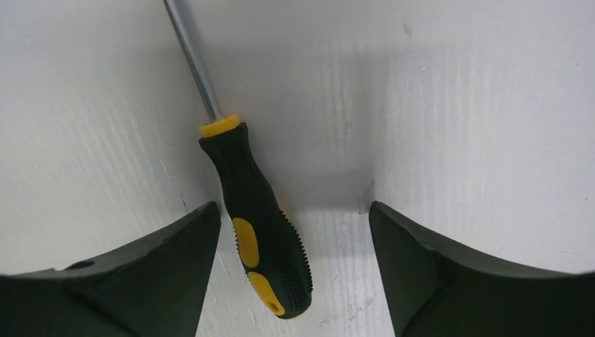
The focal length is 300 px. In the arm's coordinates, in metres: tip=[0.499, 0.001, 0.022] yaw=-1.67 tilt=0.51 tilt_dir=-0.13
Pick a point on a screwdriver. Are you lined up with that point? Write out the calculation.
Screwdriver: at (271, 250)
Where the gripper would land: (296, 203)
Offset right in the picture: about -0.011 m
Offset up in the picture: about -0.010 m
Picture right, in the arm's axes = (cos(yaw), sin(yaw)) = (cos(-1.67), sin(-1.67)) = (-0.099, -0.995)
Picture up, in the arm's axes = (-sin(yaw), cos(yaw)) = (0.995, -0.099)
Move = offset right * picture right + offset up * picture up = -0.011 * (-0.099, -0.995) + (-0.010) * (0.995, -0.099) = (-0.009, 0.012) m
Target = tip + move = (0.499, 0.001) + (-0.009, 0.012) = (0.490, 0.013) m
Length of the move = sqrt((-0.009)^2 + 0.012^2) = 0.015 m
Lined up (within 0.02 m)? 0.015 < 0.02, so yes
